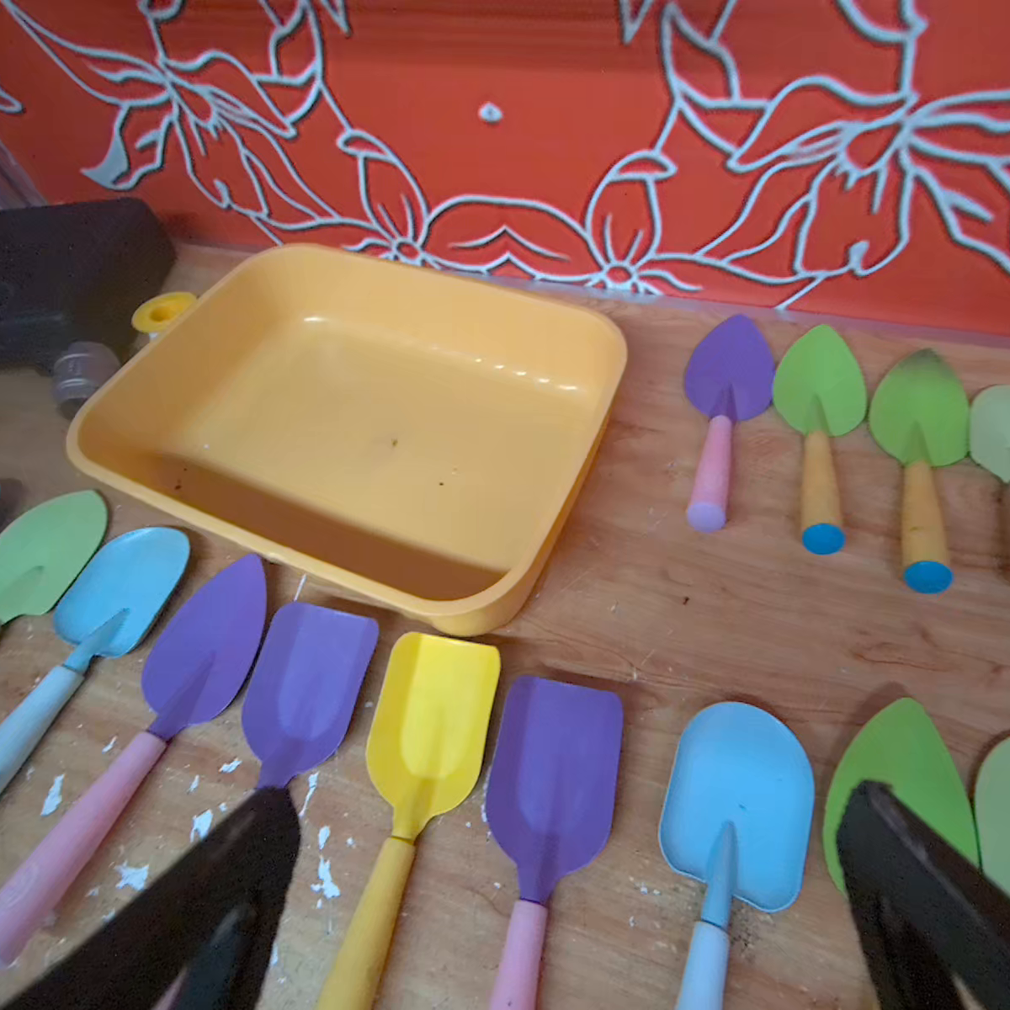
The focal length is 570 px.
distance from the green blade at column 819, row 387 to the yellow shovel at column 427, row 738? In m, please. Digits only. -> 0.383
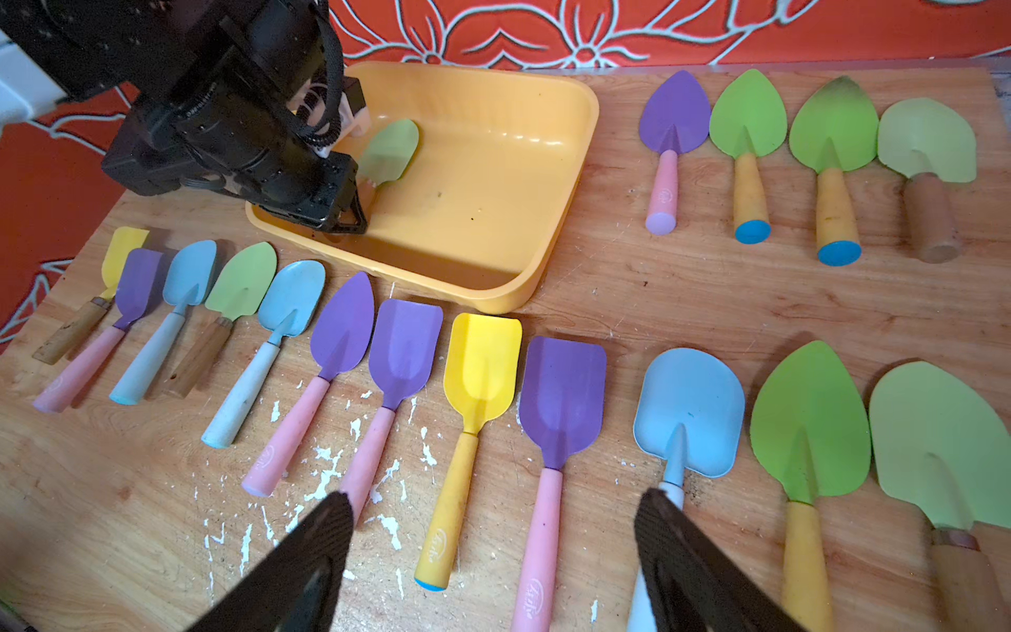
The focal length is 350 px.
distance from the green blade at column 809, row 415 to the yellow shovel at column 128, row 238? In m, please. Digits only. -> 0.810
